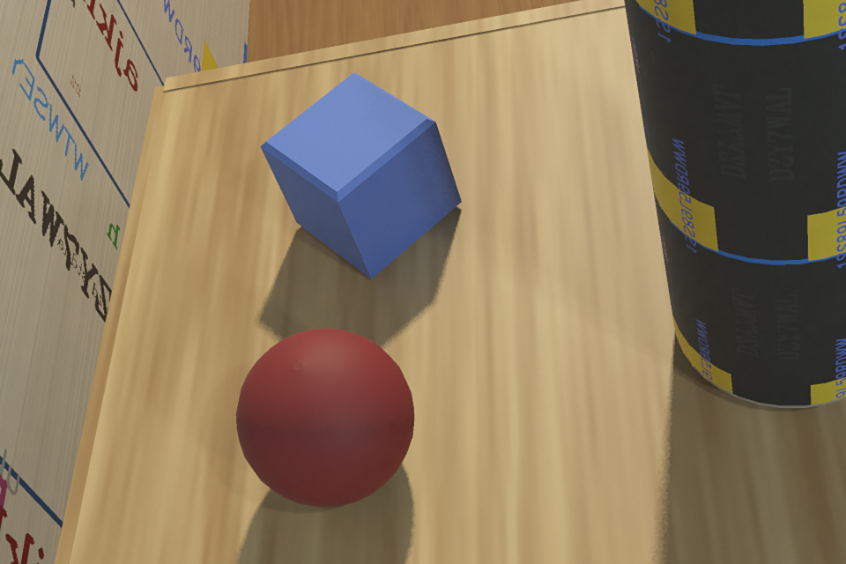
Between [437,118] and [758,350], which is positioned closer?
[758,350]

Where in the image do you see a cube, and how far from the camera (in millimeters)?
[363, 173], 314 millimeters

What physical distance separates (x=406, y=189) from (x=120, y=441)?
96 millimetres

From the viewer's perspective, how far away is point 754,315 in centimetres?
25.5

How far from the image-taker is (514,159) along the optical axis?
0.35 metres

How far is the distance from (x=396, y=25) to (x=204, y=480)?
2.475 ft

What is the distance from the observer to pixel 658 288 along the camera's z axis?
31.1 centimetres

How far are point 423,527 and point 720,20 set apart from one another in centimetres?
13.7

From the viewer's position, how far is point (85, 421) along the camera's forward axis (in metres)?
0.33

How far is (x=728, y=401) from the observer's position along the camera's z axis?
28.7 centimetres

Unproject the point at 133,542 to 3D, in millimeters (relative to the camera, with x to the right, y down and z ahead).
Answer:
(-68, 62, 302)

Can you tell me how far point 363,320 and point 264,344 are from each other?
27mm

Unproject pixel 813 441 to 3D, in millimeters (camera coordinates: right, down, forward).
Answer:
(84, 34, 276)

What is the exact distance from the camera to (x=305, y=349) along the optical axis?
27.4cm

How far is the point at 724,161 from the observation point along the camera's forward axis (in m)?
0.22

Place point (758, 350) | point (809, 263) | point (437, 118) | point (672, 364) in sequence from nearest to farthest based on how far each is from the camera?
point (809, 263) < point (758, 350) < point (672, 364) < point (437, 118)

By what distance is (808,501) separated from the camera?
0.876 ft
